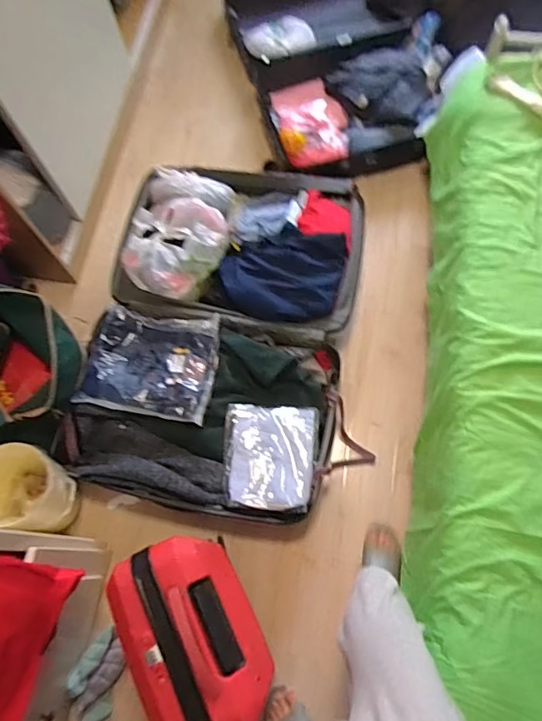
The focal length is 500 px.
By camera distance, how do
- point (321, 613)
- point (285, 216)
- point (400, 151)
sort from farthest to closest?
point (400, 151), point (285, 216), point (321, 613)

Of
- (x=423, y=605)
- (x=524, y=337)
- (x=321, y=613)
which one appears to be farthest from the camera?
(x=321, y=613)

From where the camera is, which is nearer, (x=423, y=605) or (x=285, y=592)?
(x=423, y=605)

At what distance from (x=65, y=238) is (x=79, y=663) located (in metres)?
1.282

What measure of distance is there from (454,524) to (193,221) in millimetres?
1162

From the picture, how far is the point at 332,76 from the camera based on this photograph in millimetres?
1970

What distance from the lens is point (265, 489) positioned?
1.373m

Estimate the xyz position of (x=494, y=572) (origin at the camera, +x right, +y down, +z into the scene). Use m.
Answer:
(0.456, 0.435, 0.981)

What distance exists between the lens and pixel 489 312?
3.989 ft

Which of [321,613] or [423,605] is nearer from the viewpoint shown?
[423,605]

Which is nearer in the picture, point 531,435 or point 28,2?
point 531,435

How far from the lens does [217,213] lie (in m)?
1.670

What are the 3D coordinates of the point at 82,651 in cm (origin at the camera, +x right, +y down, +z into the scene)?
(-51.5, 80.2, 136.5)

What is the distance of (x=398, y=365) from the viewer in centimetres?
163.0

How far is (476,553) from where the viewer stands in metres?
0.992

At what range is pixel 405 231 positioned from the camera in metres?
1.816

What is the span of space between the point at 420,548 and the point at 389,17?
2105 millimetres

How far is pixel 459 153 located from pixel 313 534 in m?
1.200

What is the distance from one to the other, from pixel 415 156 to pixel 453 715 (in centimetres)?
177.8

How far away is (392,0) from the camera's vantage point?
2.119 m

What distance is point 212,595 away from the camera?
0.985 m

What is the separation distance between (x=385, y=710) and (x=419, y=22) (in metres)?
2.248

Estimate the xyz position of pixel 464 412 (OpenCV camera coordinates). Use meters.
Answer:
(0.452, 0.124, 1.140)
